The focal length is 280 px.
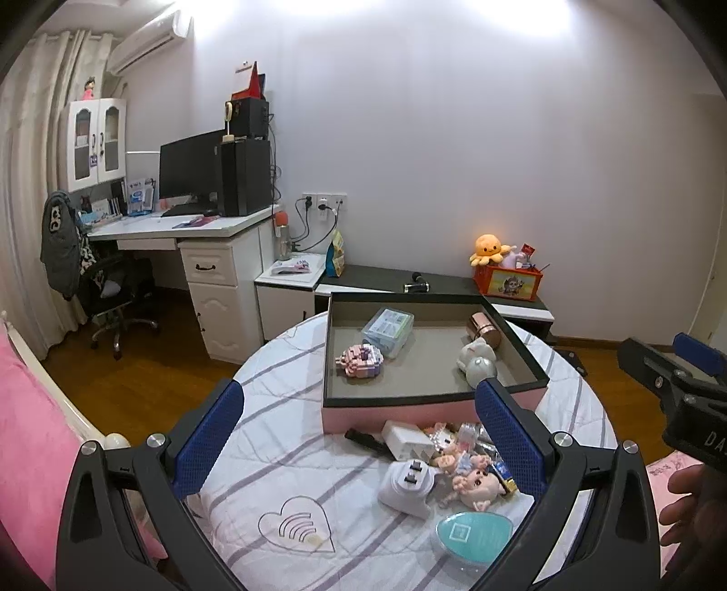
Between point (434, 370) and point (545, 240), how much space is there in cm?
140.2

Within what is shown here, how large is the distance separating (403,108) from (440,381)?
131.9cm

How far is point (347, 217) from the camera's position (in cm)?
145.1

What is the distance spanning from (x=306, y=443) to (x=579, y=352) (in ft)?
6.654

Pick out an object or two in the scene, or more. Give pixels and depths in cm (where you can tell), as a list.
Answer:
- rose-gold cylinder (484, 328): 40.7 cm
- clear plastic box (389, 331)
- striped table cover (290, 437): 27.6 cm
- monitor (190, 168): 127.2 cm
- white charger (408, 441): 23.9 cm
- teal oval case (473, 539)

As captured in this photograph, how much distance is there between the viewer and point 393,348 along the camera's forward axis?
39.5cm

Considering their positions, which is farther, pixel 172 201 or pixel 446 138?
pixel 172 201

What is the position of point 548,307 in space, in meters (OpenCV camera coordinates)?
(1.208, 0.051, 1.469)

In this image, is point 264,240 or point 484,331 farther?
point 264,240

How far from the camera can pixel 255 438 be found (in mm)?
267

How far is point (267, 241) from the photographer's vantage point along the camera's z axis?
1.360m

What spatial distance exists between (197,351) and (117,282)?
2.192 ft

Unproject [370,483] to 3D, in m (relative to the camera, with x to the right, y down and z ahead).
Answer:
(0.014, 0.181, 0.232)

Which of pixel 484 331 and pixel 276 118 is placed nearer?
pixel 484 331

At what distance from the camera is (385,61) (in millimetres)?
1029

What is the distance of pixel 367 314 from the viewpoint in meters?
0.479

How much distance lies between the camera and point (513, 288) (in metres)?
1.252

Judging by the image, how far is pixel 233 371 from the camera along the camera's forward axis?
4.314 feet
